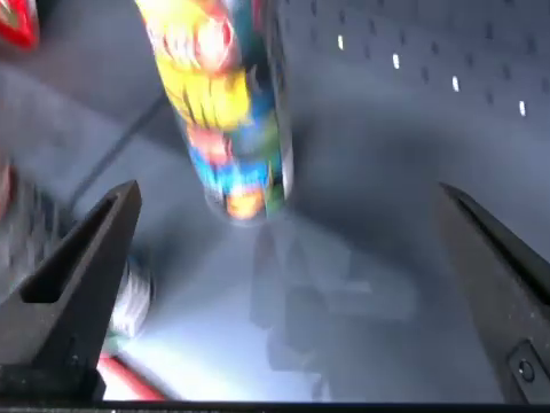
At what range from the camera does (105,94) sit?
1.030 ft

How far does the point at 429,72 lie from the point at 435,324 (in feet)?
0.618

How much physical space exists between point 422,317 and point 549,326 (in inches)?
6.42

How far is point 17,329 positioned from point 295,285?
0.602 ft

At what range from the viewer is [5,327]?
0.219ft

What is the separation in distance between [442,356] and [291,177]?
0.458ft

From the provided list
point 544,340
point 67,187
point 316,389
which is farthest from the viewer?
point 67,187

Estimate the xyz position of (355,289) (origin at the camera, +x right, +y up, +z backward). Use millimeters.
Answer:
(49, -51, -235)

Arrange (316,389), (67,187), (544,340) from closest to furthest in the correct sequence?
(544,340) < (316,389) < (67,187)

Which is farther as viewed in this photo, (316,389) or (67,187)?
(67,187)

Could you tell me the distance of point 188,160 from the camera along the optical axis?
28.1 centimetres

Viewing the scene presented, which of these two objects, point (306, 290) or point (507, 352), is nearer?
point (507, 352)

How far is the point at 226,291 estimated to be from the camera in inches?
9.33

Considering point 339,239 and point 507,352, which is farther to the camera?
point 339,239

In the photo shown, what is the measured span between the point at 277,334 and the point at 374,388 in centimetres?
6.0

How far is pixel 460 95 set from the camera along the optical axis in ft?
0.973

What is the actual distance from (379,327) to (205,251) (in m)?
0.118

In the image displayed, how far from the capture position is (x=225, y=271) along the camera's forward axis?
24.3cm

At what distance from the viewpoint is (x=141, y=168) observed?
0.280 meters

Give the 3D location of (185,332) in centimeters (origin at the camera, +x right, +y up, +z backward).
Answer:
(-5.5, -7.7, -22.7)

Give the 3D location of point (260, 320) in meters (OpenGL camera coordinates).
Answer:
(-0.009, -0.070, -0.229)

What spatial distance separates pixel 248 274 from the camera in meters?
0.241

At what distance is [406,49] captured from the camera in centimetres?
29.3
